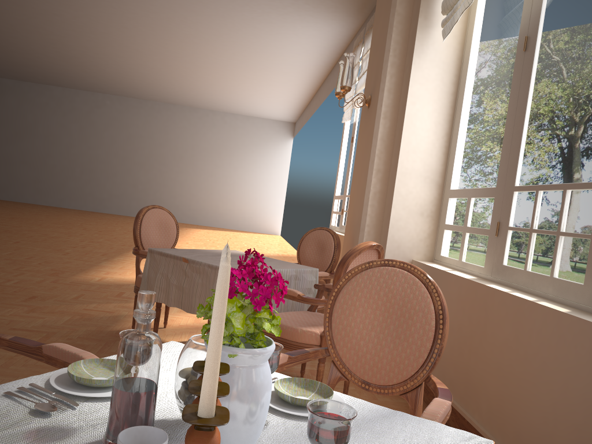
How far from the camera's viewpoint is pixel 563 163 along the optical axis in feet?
7.52

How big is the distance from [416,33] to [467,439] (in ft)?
10.4

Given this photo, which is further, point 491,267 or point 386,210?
point 386,210

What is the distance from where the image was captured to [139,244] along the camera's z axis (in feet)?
12.2

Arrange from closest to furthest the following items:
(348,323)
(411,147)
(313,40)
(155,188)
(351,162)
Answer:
(348,323)
(411,147)
(351,162)
(313,40)
(155,188)

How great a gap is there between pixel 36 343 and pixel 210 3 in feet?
24.9

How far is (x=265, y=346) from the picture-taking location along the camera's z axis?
0.70 m

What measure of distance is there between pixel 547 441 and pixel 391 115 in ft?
8.03

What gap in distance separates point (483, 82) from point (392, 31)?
0.85 metres

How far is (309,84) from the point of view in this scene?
12166 millimetres

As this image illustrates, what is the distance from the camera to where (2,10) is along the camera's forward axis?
31.7 feet

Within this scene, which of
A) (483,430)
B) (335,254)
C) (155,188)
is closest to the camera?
(483,430)

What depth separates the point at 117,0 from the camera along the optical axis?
328 inches

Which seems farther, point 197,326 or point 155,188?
point 155,188

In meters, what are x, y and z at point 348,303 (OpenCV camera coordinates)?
(0.16, 0.24, 1.61)

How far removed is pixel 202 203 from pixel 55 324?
565 inches

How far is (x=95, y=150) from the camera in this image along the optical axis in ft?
56.9

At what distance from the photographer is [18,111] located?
17047 mm

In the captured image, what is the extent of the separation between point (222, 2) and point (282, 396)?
25.9 ft

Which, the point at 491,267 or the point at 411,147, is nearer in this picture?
the point at 491,267

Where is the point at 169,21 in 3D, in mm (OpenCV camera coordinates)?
(-2224, -3638, 9028)

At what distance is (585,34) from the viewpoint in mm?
2250

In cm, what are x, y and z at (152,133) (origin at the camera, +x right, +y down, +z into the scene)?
(-489, -325, 1753)
